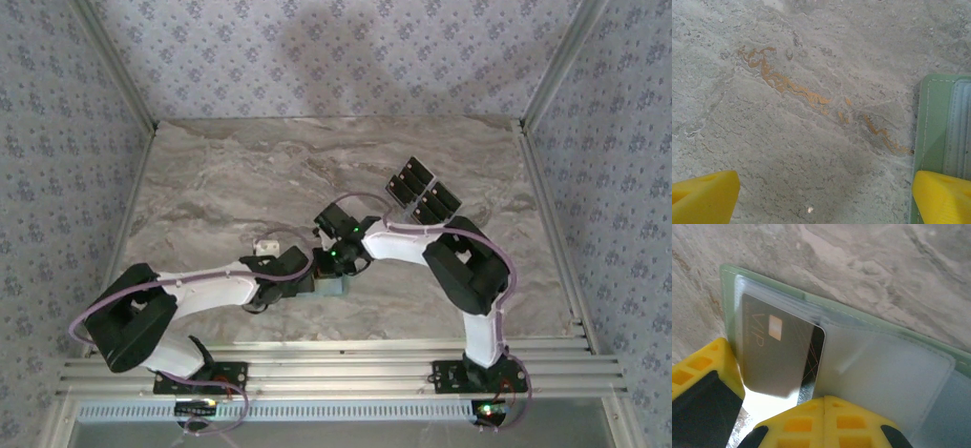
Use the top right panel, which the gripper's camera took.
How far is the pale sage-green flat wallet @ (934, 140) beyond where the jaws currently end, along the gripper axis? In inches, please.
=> Approx. 0.4 inches.
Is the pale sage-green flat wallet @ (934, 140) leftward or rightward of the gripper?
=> right
